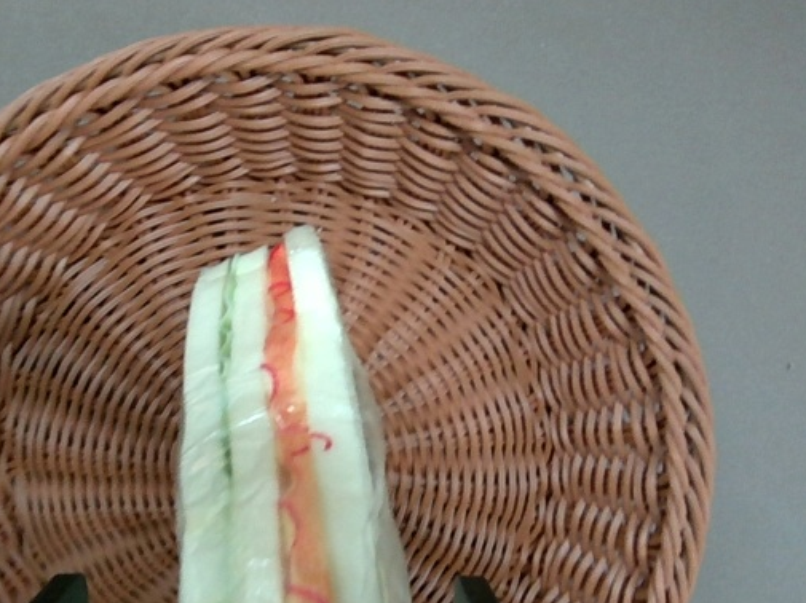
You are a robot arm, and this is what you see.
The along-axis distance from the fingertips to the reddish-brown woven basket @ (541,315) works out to 0.079m.
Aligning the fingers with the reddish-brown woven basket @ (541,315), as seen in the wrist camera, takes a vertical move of 0.067m up.
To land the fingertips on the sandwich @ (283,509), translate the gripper 0.003m to the right, 0.025m up and 0.009m back.
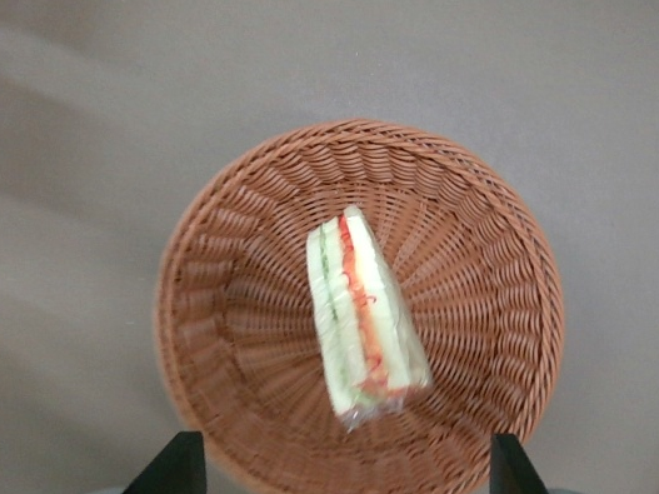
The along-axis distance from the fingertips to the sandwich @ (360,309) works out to 0.140m.
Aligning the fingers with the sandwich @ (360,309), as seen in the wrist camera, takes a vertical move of 0.015m up.
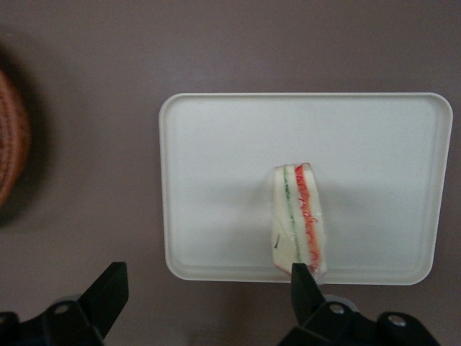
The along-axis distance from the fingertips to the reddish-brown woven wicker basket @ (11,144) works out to 0.190m.
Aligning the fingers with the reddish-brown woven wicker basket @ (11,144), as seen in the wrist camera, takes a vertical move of 0.061m up.
